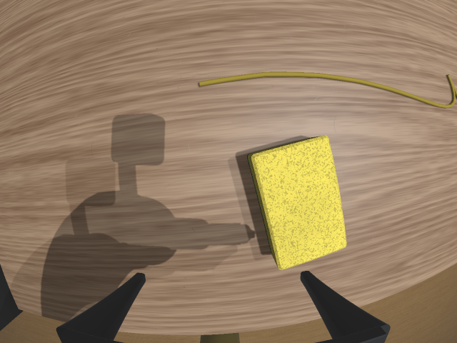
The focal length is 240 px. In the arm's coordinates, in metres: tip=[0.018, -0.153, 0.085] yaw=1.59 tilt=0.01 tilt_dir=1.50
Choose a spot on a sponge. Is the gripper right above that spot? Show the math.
Sponge: pixel (299, 200)
Going straight down, the gripper lands at: (222, 236)
Error right in the picture ≈ 0.055 m
Error up in the picture ≈ 0.036 m
Picture right, in the arm's axes = (cos(yaw), sin(yaw)) = (cos(1.59), sin(1.59)) = (-0.019, 1.000)
Picture up, in the arm's axes = (-sin(yaw), cos(yaw)) = (-1.000, -0.019)
Move = error right · picture right + error up · picture up = 0.055 · (-0.019, 1.000) + 0.036 · (-1.000, -0.019) = (-0.037, 0.054) m
Target = tip + move = (0.018, -0.153) + (-0.037, 0.054) = (-0.019, -0.099) m
Length of the move = √((-0.037)² + 0.054²) = 0.065 m
Lined up (within 0.02 m)? 0.065 ≥ 0.02, so no
